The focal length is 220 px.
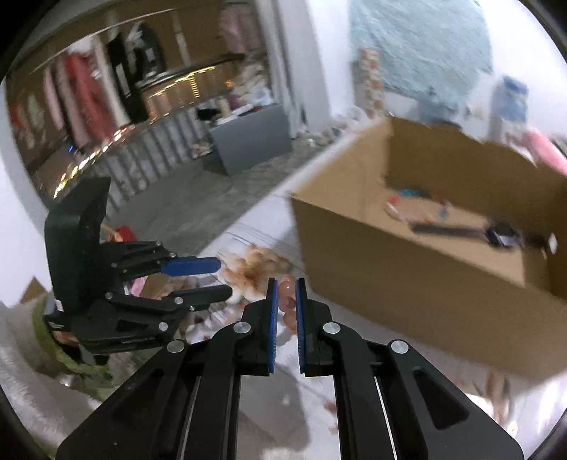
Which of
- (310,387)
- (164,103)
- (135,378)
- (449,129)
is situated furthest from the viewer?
(164,103)

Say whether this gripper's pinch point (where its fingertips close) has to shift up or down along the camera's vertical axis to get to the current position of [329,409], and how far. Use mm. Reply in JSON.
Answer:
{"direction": "down", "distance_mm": 96}

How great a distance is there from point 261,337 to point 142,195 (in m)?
2.378

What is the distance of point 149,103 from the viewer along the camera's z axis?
1637 millimetres

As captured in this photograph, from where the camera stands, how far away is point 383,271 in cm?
11.5

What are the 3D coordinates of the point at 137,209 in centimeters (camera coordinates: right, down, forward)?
(-138.9, -22.0, 162.8)

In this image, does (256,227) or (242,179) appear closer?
(256,227)

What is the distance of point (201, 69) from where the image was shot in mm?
1817

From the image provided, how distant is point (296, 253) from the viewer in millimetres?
246

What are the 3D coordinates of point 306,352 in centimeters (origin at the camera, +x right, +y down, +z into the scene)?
(0.6, 4.3, 6.9)

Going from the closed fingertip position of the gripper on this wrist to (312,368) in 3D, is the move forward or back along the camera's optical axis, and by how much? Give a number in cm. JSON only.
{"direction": "back", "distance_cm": 6.4}

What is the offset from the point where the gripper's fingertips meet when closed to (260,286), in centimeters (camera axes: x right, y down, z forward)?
(-3.2, 1.9, 9.2)

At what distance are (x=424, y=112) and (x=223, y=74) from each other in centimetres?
221.4

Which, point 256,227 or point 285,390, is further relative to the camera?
point 256,227

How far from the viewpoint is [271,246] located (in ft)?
0.855

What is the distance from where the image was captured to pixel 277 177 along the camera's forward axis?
1.374 meters

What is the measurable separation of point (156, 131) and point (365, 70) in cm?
214.6

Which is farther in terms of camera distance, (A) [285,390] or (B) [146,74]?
(B) [146,74]

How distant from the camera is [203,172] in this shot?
5.807ft

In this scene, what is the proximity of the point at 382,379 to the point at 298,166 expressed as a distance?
1452 mm

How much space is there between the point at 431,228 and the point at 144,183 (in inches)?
98.48

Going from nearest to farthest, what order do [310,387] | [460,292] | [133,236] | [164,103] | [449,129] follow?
[460,292] < [310,387] < [449,129] < [133,236] < [164,103]

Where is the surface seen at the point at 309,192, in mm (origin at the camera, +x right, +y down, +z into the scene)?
(13, -27, 142)

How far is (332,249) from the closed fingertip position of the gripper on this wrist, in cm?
3.7

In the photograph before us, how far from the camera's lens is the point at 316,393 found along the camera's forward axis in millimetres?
134

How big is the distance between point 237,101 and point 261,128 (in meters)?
0.387

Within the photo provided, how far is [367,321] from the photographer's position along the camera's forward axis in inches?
6.68
